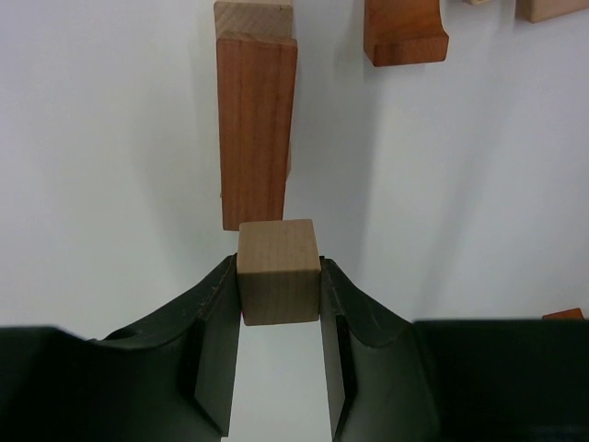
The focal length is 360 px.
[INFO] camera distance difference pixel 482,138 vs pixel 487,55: 27 mm
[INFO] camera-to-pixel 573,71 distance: 178 mm
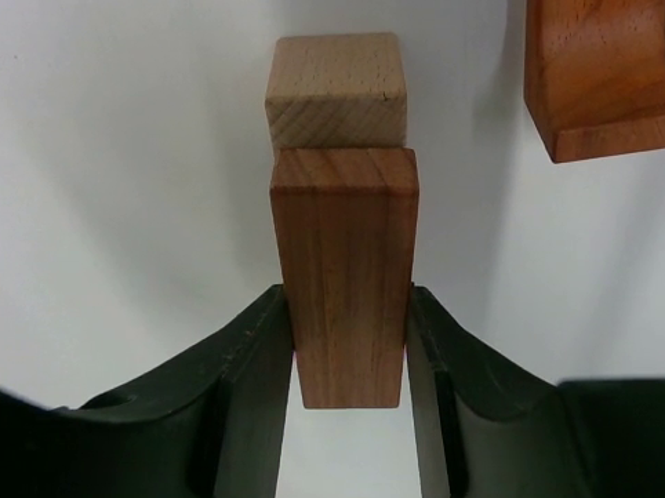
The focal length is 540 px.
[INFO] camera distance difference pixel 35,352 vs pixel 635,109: 117 mm
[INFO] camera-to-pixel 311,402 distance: 165 mm
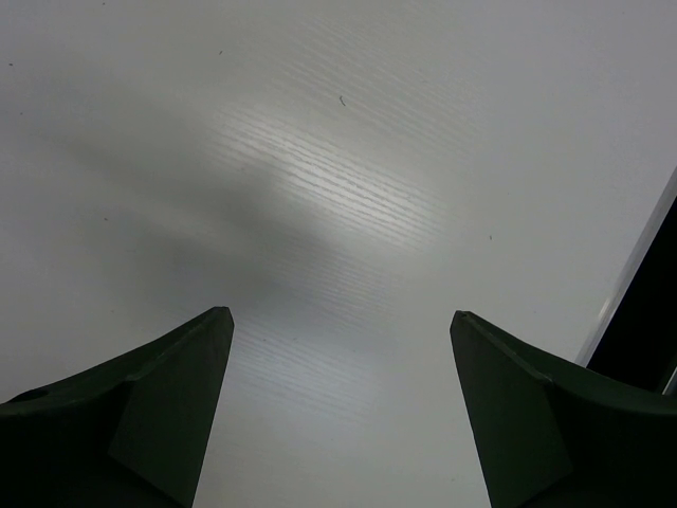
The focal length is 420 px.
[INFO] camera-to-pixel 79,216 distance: 237 mm
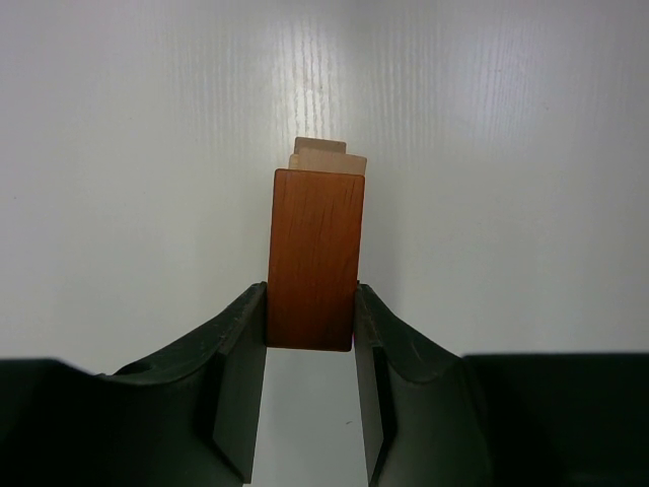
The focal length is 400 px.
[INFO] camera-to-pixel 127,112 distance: 253 mm
